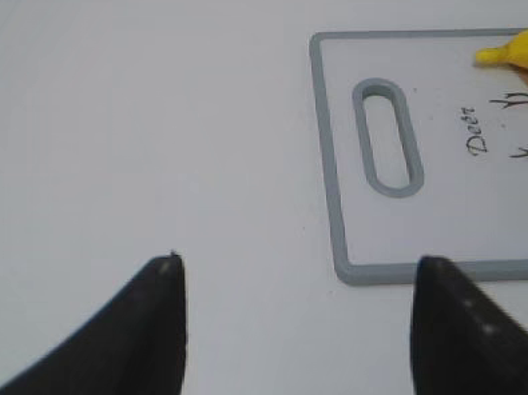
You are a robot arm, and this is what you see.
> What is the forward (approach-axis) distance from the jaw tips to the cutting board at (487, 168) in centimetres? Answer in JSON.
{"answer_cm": 31.7}
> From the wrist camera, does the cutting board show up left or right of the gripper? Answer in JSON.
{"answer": "right"}
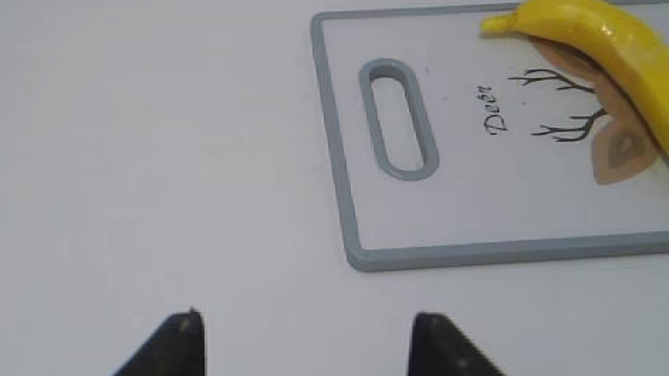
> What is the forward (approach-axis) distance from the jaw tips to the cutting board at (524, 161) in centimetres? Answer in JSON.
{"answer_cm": 31.6}
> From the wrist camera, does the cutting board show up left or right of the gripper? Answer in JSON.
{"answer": "right"}
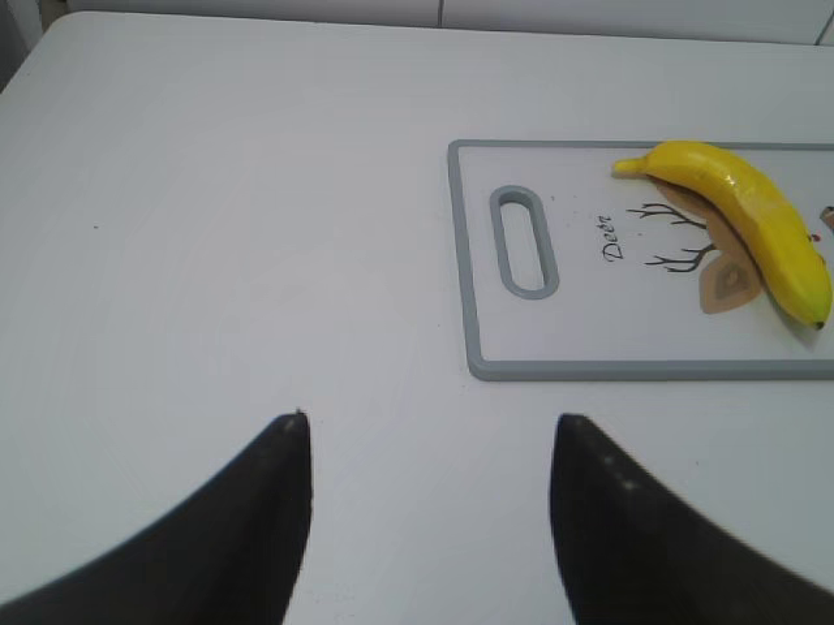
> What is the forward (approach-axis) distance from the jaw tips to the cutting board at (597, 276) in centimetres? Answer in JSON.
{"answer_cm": 31.8}
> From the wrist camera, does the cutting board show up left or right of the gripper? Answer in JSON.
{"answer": "right"}
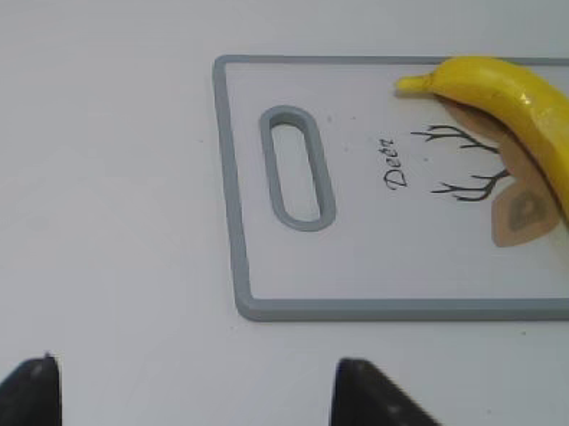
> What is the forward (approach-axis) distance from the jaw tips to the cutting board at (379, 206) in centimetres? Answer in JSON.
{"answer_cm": 31.8}
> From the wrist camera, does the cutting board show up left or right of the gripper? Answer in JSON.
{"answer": "right"}
